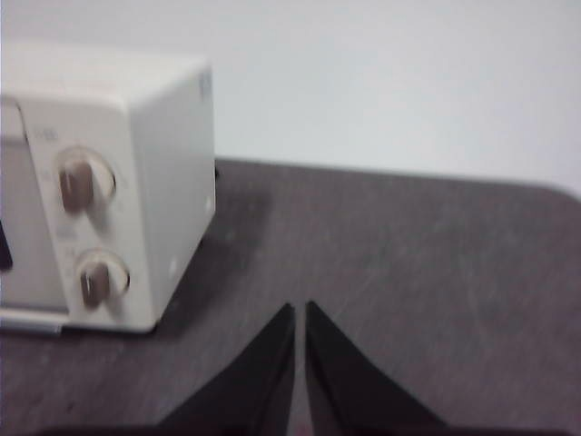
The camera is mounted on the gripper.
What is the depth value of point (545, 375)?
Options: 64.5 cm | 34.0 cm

34.0 cm

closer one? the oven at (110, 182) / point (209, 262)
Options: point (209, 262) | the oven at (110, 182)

the oven at (110, 182)

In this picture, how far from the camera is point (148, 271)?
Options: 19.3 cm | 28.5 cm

28.5 cm

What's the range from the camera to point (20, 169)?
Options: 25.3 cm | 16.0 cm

25.3 cm

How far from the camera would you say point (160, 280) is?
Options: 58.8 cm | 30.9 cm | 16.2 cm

30.9 cm

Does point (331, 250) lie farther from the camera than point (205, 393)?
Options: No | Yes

Yes

